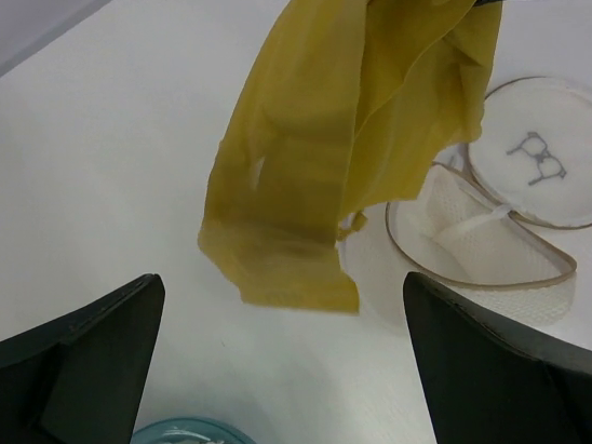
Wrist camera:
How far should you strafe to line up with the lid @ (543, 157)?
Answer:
26 cm to the right
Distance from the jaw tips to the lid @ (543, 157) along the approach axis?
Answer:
about 25 cm
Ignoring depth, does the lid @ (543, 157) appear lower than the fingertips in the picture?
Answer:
no
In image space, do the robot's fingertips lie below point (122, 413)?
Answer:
no
